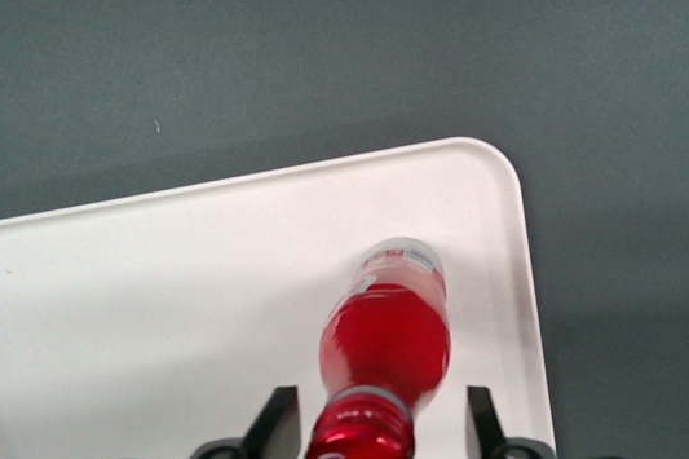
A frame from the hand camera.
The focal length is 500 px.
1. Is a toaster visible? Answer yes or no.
no
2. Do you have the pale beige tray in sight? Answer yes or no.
yes
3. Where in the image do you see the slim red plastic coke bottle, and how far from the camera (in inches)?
(381, 356), 6 in
